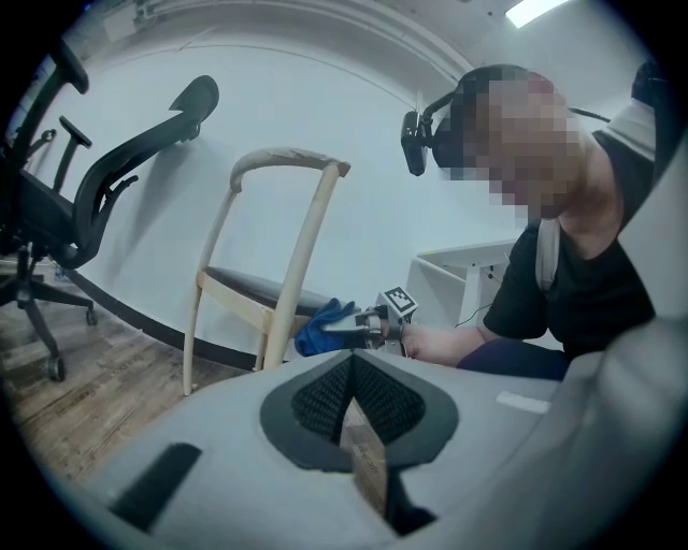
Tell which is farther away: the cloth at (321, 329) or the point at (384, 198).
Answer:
the point at (384, 198)
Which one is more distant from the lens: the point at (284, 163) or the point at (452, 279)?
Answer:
the point at (452, 279)
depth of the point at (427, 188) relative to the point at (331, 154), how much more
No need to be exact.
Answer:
roughly 9 inches
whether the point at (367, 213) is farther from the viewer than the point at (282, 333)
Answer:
yes
